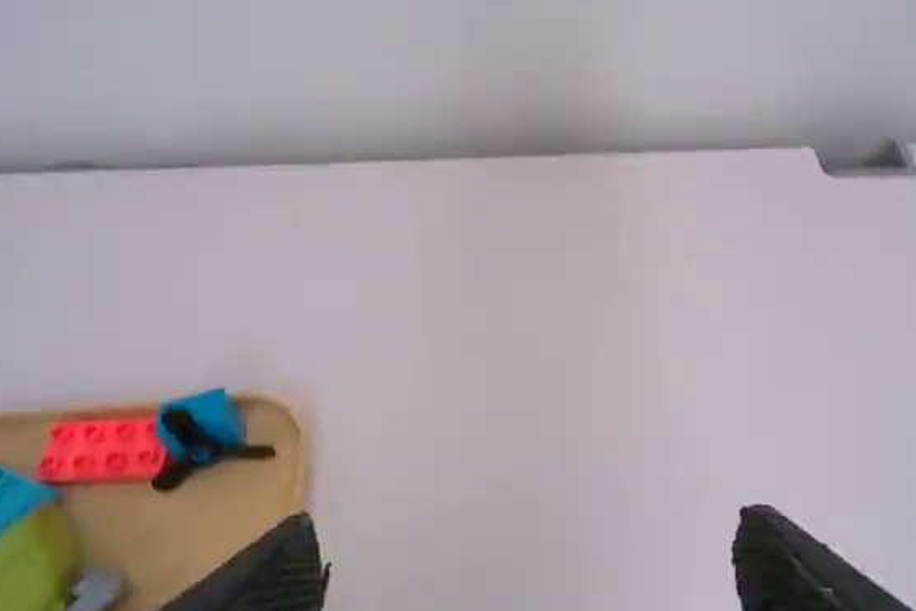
Question: Work out how far the gripper fingertips are from the wooden tray at (235, 520). Roughly is fine. Don't use digits.
Answer: twenty-seven centimetres

Question: In this picture, how far from the camera is the red brick at (95, 451)? Roughly is fine. Don't use digits.
Answer: thirty-two centimetres

Question: Exercise: find the lateral displacement from the fingertips to the red brick at (95, 451). Roughly is fine. Don't use digits.
Answer: left by twenty-two centimetres

